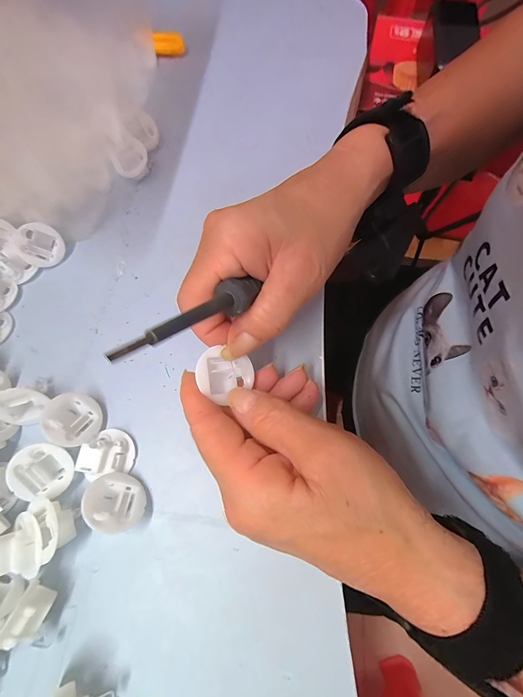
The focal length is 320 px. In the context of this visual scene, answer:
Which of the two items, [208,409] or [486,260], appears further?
[486,260]

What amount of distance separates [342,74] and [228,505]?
0.430m

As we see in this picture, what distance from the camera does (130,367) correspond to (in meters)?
0.225

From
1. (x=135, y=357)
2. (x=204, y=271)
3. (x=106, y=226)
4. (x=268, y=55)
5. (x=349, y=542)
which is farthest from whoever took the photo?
(x=268, y=55)

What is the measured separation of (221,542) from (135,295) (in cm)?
18.3

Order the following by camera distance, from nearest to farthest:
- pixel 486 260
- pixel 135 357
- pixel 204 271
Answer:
pixel 204 271, pixel 486 260, pixel 135 357

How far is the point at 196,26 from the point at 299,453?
0.490m

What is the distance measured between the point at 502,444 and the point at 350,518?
0.126 m

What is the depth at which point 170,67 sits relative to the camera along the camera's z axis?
36.0 centimetres

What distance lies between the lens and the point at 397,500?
12.2 cm

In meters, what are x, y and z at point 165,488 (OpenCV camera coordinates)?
(-0.058, 0.084, 0.191)

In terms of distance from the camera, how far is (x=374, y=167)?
0.565ft

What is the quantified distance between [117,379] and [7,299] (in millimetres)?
116

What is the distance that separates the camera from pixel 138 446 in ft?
0.660

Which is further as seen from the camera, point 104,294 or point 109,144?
point 109,144

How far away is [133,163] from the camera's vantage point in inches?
11.00

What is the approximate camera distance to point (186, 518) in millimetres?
184

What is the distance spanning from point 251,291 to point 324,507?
3.98 inches

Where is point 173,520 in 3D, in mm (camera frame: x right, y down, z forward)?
(-51, 100, 183)

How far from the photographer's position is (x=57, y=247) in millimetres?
258

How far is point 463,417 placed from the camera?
20.5cm

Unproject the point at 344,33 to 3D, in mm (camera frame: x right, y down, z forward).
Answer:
(96, -365, 366)

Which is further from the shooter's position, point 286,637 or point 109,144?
point 109,144
